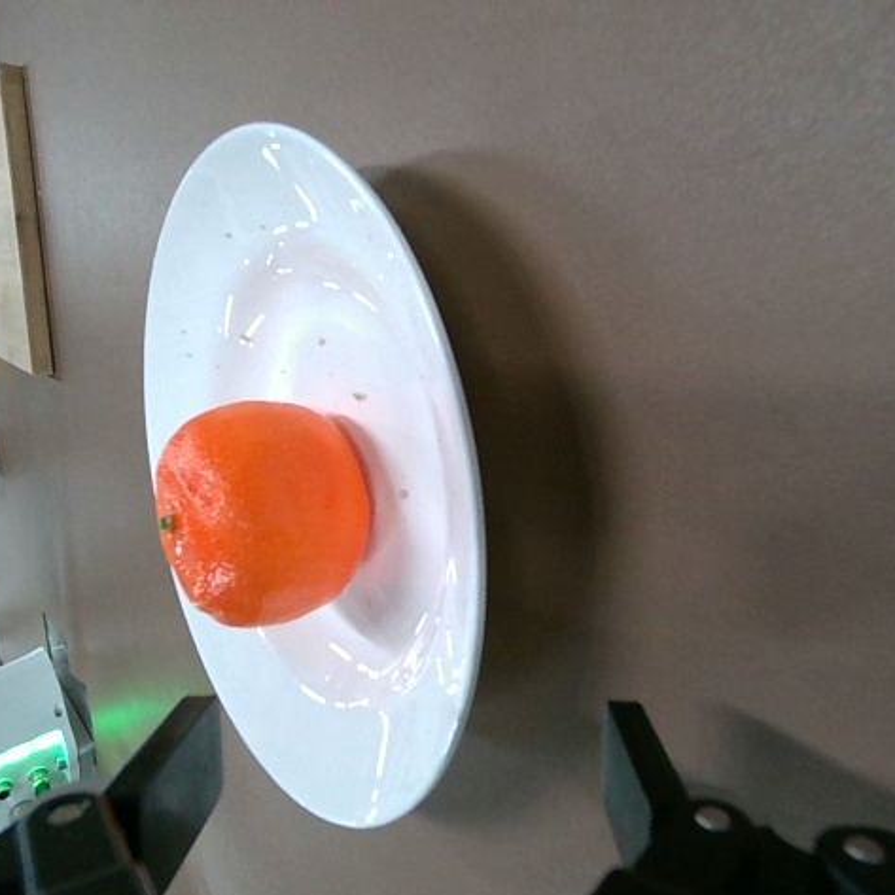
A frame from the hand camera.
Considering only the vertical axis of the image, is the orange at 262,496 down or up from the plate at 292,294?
Down
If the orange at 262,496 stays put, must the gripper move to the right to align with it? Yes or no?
No
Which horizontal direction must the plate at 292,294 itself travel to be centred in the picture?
Right
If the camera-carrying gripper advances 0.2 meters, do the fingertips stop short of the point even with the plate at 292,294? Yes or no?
No
